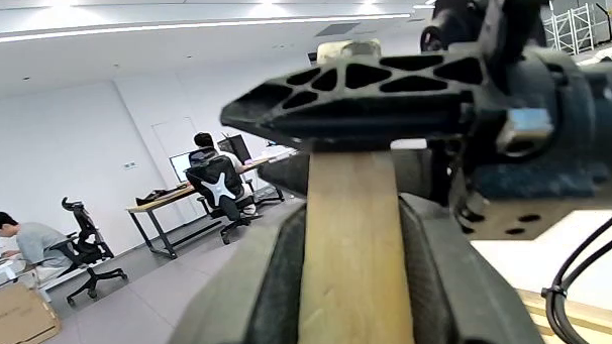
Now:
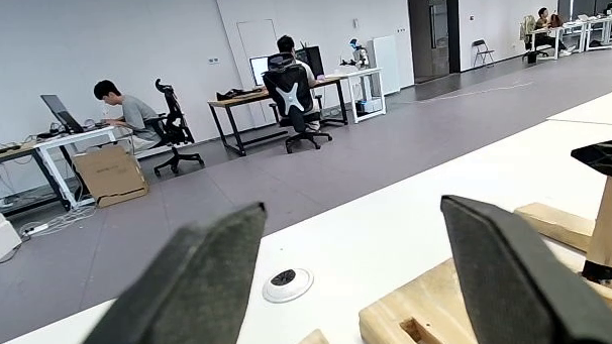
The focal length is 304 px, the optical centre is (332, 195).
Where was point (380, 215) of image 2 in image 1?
hidden
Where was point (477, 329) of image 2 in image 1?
on the gripper
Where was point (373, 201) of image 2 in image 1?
hidden
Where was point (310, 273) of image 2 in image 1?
out of view
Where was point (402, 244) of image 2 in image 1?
out of view
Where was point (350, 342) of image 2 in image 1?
out of view
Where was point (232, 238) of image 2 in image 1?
on the gripper
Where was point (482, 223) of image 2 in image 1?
on the gripper
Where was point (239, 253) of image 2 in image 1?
on the gripper
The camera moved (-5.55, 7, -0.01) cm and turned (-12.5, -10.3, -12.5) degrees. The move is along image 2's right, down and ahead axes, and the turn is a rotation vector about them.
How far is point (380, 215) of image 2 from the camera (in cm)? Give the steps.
In image 1: hidden, so can't triangulate
Depth ≈ 47.3 cm
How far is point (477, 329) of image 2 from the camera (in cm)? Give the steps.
In image 1: it moves with the camera, so can't triangulate
Depth ≈ 7.8 cm
